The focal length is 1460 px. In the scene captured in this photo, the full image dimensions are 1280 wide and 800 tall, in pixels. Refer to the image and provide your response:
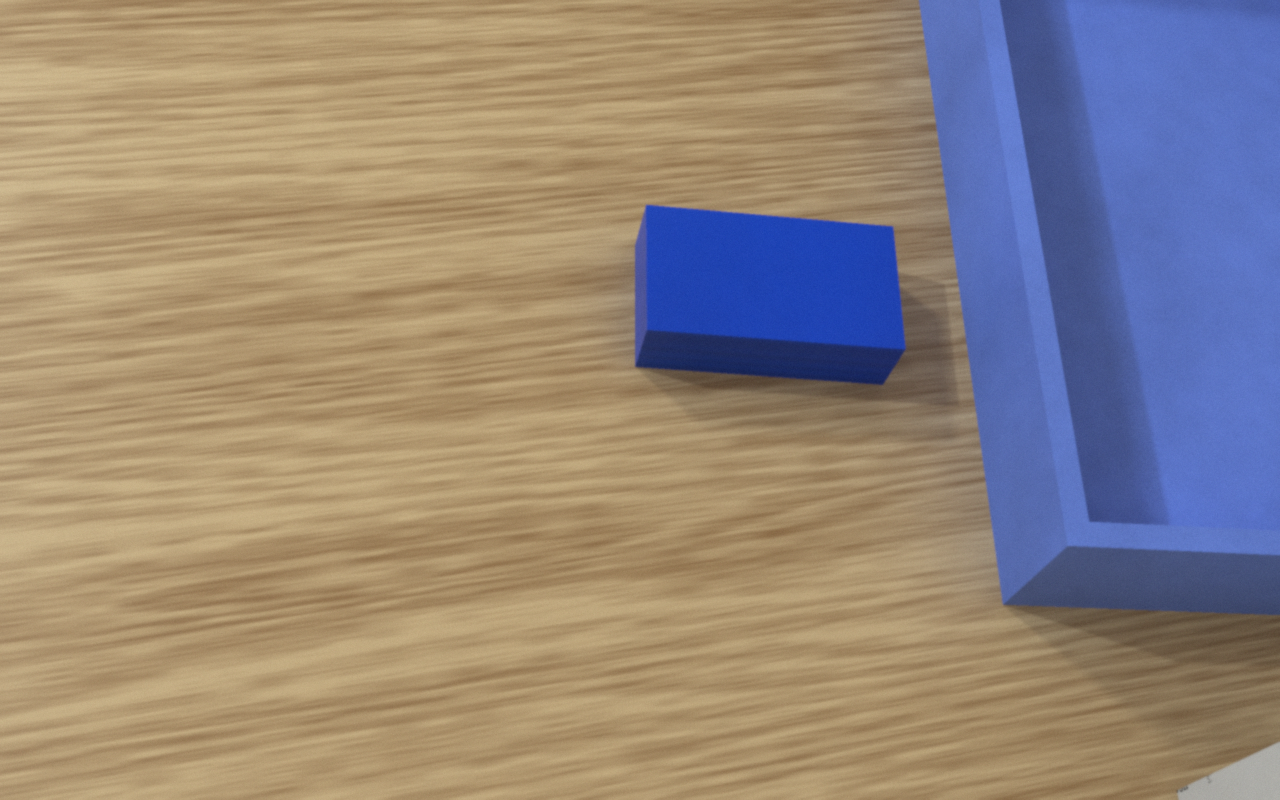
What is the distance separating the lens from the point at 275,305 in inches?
16.25

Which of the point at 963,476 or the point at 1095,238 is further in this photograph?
the point at 1095,238

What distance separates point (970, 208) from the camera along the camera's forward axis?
0.446m

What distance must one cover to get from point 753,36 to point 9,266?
243 millimetres

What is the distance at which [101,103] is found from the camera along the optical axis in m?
0.435

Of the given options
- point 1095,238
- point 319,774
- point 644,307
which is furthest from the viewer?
point 1095,238

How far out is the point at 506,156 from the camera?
44.9cm

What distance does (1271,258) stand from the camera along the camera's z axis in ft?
1.553

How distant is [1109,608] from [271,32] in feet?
1.002

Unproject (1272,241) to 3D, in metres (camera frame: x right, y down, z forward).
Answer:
(0.206, -0.052, 0.477)

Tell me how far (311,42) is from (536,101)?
73 mm

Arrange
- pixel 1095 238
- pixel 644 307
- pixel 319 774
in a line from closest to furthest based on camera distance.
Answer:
1. pixel 319 774
2. pixel 644 307
3. pixel 1095 238

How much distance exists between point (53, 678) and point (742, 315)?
20.2 cm

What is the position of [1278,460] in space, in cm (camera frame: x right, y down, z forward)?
(19.1, 1.8, 43.7)

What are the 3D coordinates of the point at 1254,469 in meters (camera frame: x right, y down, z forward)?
(0.183, 0.021, 0.435)

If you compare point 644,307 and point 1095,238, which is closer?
point 644,307

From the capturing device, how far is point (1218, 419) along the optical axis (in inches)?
17.36

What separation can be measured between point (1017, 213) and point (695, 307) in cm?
9.5

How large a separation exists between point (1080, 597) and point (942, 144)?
15.7cm

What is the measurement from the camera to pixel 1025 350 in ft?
1.309

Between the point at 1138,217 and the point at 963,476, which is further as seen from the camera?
the point at 1138,217

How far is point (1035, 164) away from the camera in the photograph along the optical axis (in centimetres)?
47.6

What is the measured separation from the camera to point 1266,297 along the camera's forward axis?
1.527 ft
